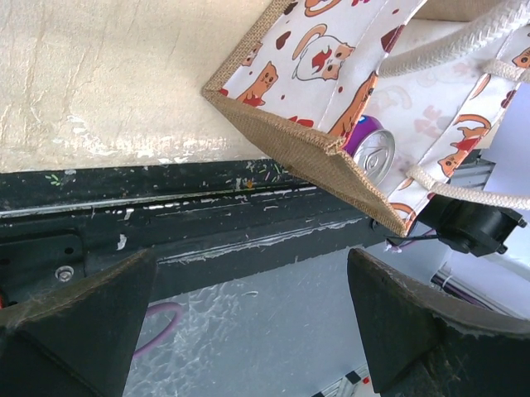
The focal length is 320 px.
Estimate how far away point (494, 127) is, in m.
0.649
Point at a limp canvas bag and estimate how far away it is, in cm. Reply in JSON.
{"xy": [311, 74], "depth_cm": 20.1}
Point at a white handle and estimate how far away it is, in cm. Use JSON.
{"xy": [507, 16], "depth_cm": 10.1}
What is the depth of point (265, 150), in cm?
29.6
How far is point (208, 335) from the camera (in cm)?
40.4
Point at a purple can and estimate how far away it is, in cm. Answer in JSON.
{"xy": [370, 145], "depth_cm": 24.8}
